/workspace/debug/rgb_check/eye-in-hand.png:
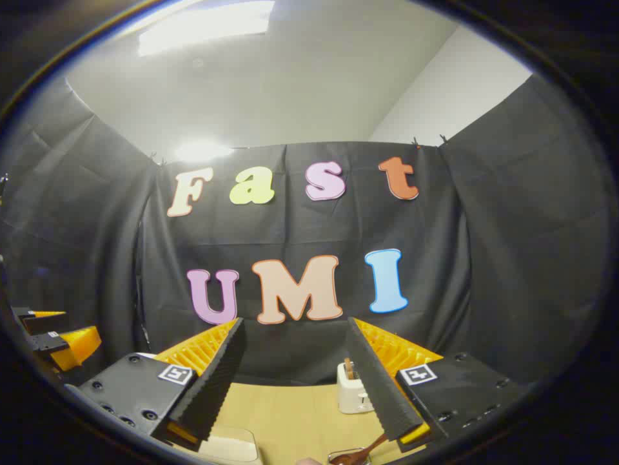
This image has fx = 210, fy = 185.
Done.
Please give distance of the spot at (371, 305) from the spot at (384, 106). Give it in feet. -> 8.6ft
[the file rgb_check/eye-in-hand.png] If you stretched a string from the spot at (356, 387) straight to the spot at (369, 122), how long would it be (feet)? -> 10.0ft
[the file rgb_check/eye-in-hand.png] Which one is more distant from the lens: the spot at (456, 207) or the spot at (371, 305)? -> the spot at (456, 207)
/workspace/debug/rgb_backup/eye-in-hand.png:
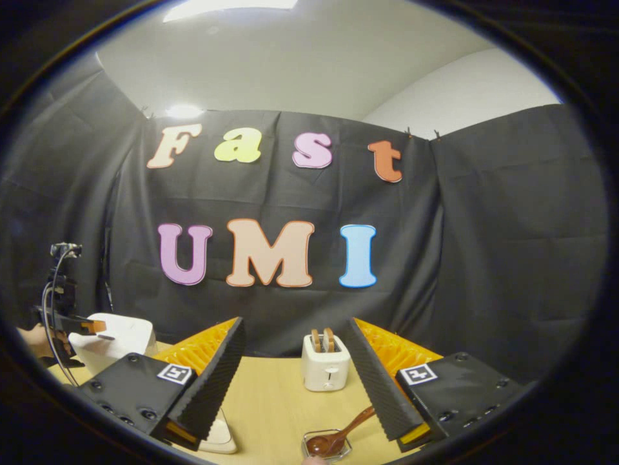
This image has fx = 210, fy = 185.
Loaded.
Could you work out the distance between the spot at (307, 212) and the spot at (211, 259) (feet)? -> 1.6ft
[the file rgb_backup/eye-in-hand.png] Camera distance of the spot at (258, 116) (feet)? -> 3.2ft
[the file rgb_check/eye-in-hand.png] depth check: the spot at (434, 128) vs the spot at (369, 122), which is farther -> the spot at (369, 122)
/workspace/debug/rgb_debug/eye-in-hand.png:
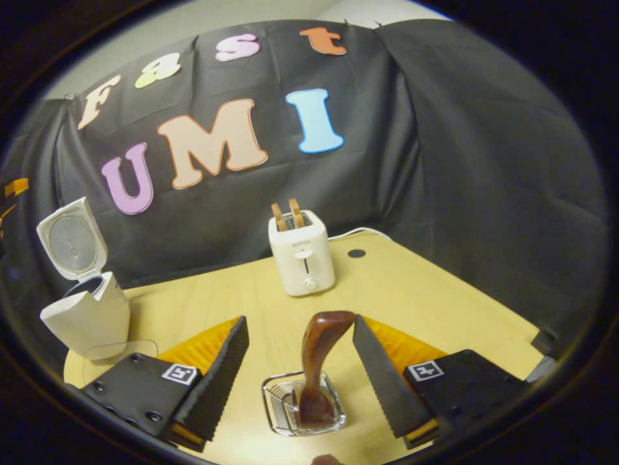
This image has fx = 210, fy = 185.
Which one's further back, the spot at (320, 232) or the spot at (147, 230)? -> the spot at (147, 230)
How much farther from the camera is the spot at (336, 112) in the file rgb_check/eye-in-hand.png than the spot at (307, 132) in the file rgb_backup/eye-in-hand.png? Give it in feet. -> 3.6ft
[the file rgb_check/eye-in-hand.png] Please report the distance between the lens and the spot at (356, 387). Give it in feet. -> 1.3ft
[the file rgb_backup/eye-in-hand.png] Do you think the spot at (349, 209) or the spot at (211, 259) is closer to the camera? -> the spot at (211, 259)
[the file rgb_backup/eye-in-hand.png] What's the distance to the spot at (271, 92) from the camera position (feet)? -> 6.1ft
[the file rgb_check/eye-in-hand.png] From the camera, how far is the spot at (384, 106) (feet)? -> 6.8ft
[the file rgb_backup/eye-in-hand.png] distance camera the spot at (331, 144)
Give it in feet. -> 3.4ft
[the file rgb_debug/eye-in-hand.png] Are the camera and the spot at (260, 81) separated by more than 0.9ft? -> yes
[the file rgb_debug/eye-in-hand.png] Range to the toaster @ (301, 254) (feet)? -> 1.4ft
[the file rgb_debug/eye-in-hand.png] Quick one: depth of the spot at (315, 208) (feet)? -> 2.4ft
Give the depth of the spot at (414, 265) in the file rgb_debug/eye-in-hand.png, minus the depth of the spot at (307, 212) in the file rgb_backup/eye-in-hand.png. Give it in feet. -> -1.3ft
